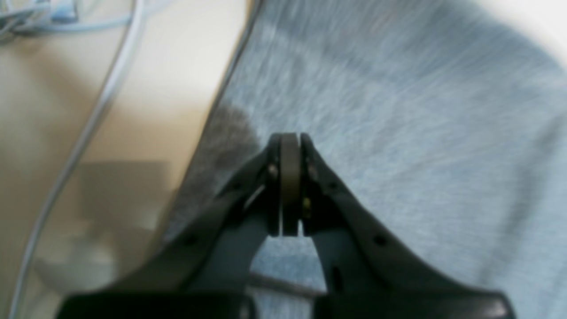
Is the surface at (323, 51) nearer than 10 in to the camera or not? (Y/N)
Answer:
Y
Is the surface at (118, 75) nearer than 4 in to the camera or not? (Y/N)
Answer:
N
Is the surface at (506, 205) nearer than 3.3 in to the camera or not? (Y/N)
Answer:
N
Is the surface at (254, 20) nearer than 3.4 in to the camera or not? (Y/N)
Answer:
N
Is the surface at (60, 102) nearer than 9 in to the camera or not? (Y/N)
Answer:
Y
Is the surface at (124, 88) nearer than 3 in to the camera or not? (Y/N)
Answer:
N
